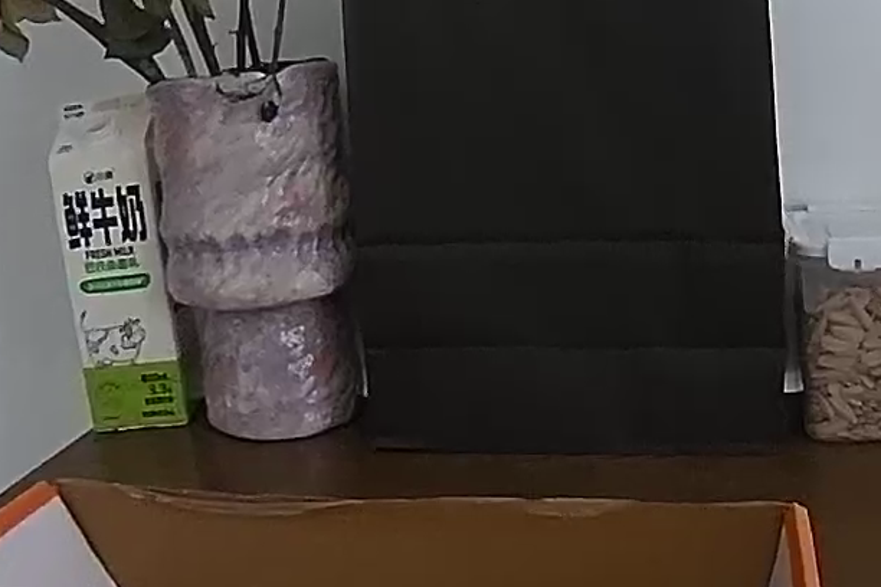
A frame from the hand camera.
Input: Is the milk carton at (x=113, y=289) farther from the right or left edge of the photo?
Output: Right
Input: Which vertical edge of the picture, left or right, is nearest to the milk carton at (x=113, y=289)?
Output: Left
